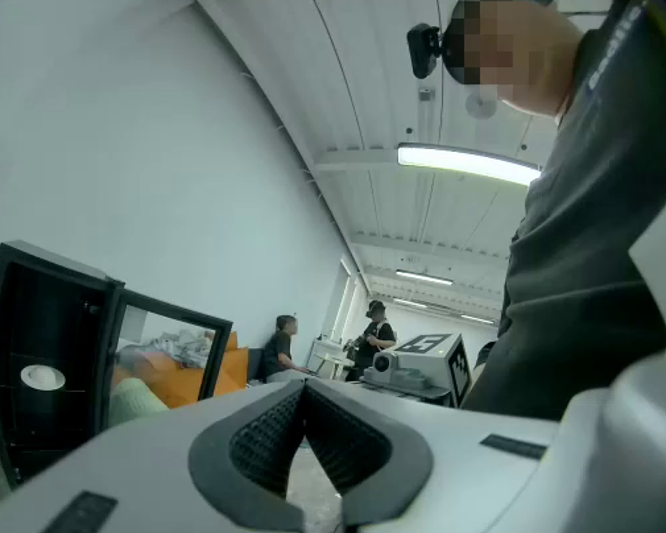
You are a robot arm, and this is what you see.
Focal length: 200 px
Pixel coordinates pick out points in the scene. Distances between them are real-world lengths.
From the spot at pixel (300, 351), how far is the spot at pixel (181, 236)?
Answer:
about 2244 mm
Which is closest to the camera between the spot at pixel (181, 236) and the spot at pixel (402, 363)?
Answer:
the spot at pixel (402, 363)
Depth to the spot at pixel (300, 351), please.
Answer:
about 2672 mm
